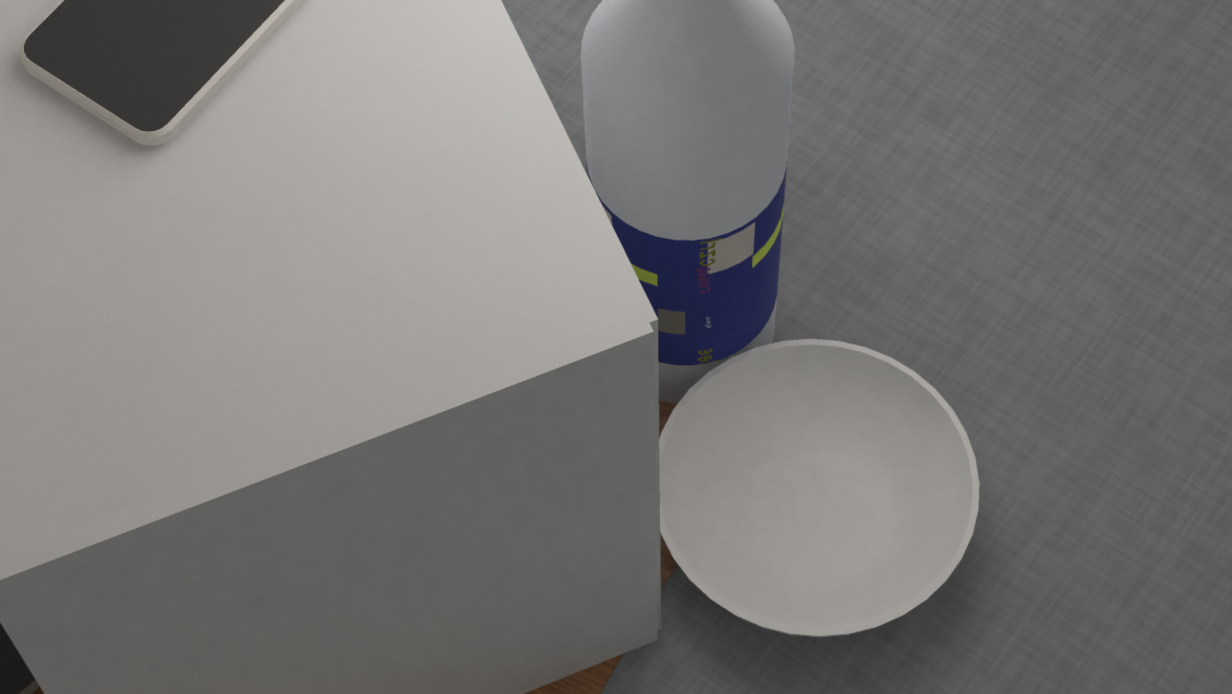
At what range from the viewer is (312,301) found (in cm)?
91.4

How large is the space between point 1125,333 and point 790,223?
17.4cm

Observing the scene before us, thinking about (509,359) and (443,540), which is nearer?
(509,359)

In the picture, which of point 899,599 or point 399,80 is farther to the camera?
point 899,599

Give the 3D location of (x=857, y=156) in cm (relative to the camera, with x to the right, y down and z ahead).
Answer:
(12.3, -9.7, 129.0)

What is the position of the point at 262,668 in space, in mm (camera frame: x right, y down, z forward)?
(-142, 129, 1014)

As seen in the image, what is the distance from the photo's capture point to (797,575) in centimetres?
117.5

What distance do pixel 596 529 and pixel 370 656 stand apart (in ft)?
0.36

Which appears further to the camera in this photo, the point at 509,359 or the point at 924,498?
the point at 924,498

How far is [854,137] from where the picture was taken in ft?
4.25

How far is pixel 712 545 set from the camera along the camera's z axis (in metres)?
1.18

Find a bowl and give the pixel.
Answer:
(816, 487)

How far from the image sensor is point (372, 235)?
927 mm

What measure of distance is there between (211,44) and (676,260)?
0.24 metres

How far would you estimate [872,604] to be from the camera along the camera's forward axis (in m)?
1.16

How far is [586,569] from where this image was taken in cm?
106.3

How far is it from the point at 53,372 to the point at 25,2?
165mm

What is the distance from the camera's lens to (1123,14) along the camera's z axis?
4.357ft
